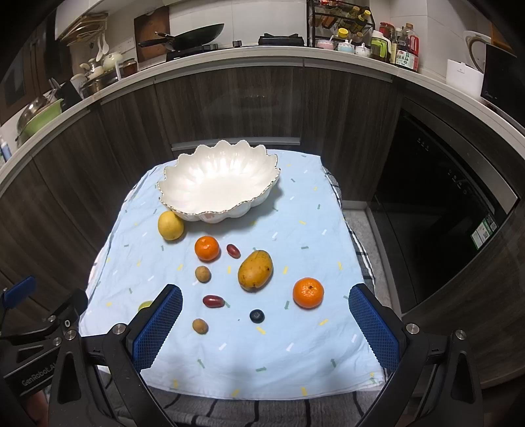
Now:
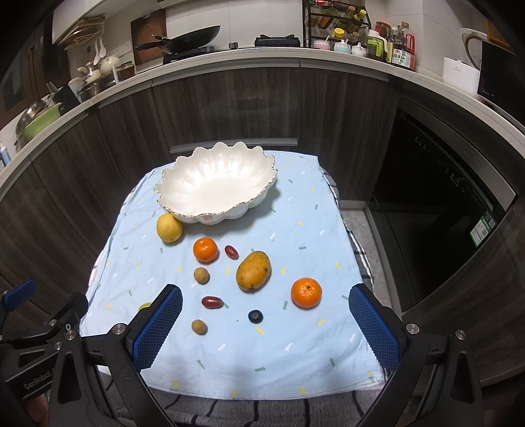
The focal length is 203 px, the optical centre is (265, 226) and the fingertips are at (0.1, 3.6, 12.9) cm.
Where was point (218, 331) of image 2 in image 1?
[218, 330]
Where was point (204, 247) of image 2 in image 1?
[205, 246]
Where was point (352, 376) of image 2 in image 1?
[353, 377]
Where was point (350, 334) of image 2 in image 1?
[351, 335]
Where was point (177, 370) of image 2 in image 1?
[177, 369]
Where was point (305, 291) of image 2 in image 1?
[307, 291]
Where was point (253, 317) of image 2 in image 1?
[254, 317]
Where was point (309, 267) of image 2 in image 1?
[311, 267]
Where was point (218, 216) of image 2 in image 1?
[220, 214]
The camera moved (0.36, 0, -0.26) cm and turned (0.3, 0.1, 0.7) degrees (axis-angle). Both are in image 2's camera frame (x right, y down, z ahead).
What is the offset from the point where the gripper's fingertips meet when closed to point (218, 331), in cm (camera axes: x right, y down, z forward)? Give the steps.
Same point in image 1: (218, 330)
Lens distortion: too large to triangulate
Depth by eye ≈ 27.2 cm
Right of the camera ≈ -7.2 cm
Down from the camera ≈ 15.8 cm
From the fingertips = (right, down, depth) − fingertips = (-7.2, 15.8, 27.2) − (0.1, 3.6, 12.9) = (-7.3, 12.2, 14.3) cm
Between the fingers? no
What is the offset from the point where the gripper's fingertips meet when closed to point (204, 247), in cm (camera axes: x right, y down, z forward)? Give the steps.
Same point in image 1: (205, 246)
Lens distortion: small
Without the rotation = (205, 246) rotated by (-0.3, -0.1, -0.7) degrees = (205, 248)
Parallax in x = 205 − 204 = 1 px, too small to triangulate
Depth by eye ≈ 34.2 cm
Right of the camera ≈ -10.7 cm
Down from the camera ≈ 3.7 cm
From the fingertips = (right, down, depth) − fingertips = (-10.7, 3.7, 34.2) − (0.1, 3.6, 12.9) = (-10.8, 0.1, 21.3) cm
Between the fingers? no
